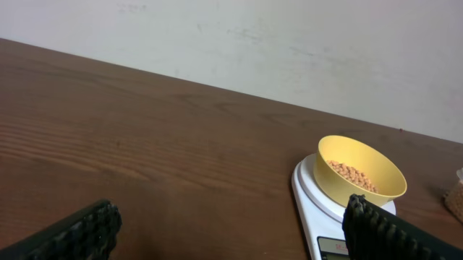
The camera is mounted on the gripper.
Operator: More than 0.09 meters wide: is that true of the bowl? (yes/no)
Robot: Yes.
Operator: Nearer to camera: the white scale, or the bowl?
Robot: The white scale.
